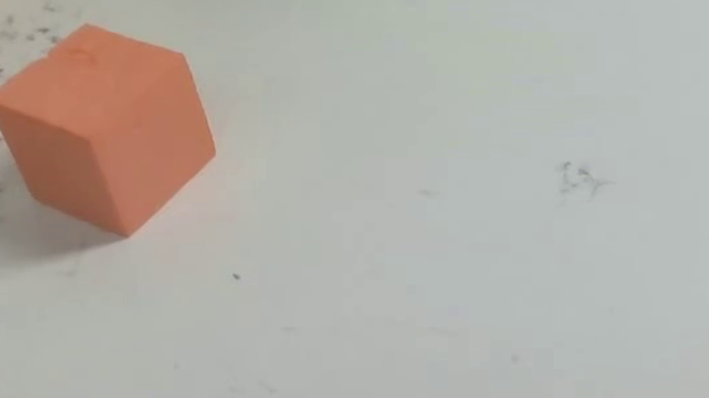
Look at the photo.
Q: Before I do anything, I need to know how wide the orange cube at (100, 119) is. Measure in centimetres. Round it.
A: 5 cm
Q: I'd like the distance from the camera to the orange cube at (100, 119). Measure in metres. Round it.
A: 0.29 m
